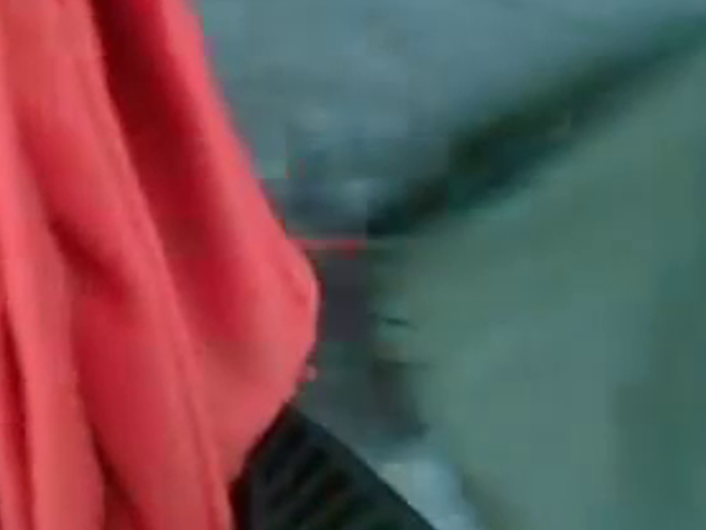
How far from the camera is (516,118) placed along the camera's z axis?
0.160 meters

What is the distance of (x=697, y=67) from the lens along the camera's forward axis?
0.514 feet

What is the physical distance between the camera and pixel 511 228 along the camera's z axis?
0.163 metres

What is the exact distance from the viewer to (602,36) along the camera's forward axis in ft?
0.515

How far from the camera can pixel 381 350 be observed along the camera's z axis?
0.561 ft

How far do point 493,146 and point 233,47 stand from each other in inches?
1.51

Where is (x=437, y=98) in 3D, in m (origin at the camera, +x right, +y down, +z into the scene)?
(0.011, -0.023, 0.158)

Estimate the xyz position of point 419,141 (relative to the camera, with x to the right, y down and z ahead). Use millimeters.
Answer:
(9, -17, 160)

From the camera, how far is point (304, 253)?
0.540ft

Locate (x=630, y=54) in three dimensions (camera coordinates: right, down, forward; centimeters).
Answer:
(3.7, -2.8, 15.8)

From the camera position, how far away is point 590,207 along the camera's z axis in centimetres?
16.0

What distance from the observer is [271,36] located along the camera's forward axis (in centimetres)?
15.3

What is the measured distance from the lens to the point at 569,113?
16.0cm

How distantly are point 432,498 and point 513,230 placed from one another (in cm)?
4.6
